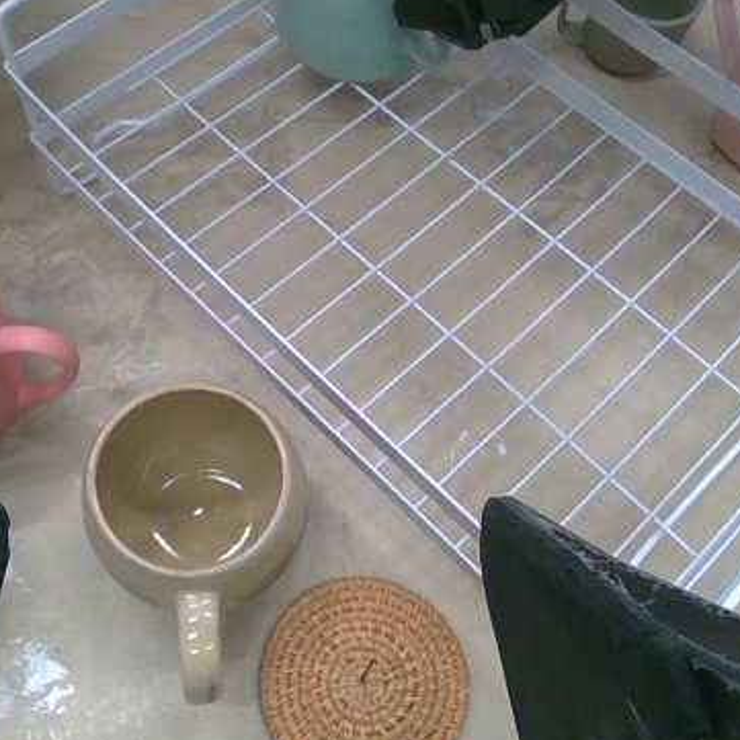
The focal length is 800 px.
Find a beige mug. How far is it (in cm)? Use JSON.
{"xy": [197, 488], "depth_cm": 39.5}
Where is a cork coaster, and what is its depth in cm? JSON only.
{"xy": [365, 667], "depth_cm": 38.2}
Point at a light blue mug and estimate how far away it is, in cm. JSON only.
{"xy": [339, 25], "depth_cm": 45.3}
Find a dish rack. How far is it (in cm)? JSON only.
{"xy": [484, 277], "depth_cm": 47.5}
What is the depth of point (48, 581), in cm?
40.2
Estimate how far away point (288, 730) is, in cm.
37.2
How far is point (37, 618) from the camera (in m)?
0.395
